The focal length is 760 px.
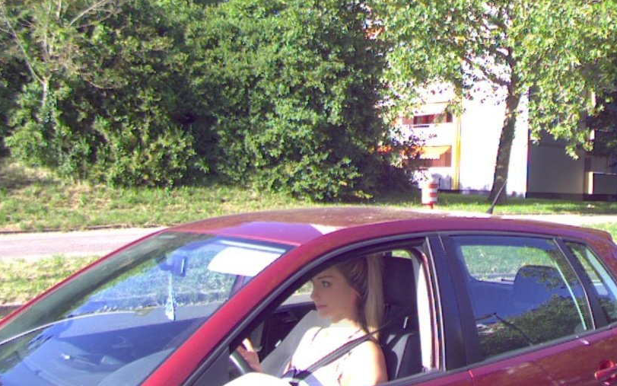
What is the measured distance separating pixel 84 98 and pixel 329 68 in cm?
701

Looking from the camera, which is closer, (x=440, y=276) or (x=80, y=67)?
(x=440, y=276)

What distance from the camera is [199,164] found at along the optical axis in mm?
21373

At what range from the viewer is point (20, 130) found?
64.4ft

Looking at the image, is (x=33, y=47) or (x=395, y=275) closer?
(x=395, y=275)

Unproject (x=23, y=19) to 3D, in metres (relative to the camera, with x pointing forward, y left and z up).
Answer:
(21.68, 7.89, 4.65)

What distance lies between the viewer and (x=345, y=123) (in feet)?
78.0

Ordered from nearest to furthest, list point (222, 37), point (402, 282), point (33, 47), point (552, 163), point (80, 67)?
point (402, 282), point (33, 47), point (80, 67), point (222, 37), point (552, 163)

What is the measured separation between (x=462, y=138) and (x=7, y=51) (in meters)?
32.6

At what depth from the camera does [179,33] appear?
22950mm

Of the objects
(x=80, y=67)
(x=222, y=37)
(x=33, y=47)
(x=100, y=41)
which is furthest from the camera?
(x=222, y=37)

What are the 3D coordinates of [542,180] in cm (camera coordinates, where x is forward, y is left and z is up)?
(4505, -1428, 75)

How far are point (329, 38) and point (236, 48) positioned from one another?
111 inches

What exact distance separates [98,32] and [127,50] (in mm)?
1476

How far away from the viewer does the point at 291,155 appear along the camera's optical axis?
22.5 meters

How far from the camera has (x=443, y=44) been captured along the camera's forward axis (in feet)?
73.5

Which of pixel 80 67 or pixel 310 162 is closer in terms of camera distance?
pixel 80 67

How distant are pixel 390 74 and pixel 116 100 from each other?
24.9 ft

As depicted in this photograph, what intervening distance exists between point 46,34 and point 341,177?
9.25 meters

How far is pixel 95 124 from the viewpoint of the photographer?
65.4ft

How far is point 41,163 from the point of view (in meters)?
19.8

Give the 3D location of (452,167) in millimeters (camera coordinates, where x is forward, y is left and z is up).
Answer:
(47628, -9215, 1593)

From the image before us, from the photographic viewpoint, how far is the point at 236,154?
22.1m
